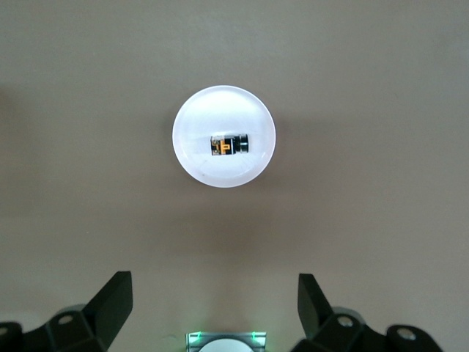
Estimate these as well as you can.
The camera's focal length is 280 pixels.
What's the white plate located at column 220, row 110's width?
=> 18.5 centimeters
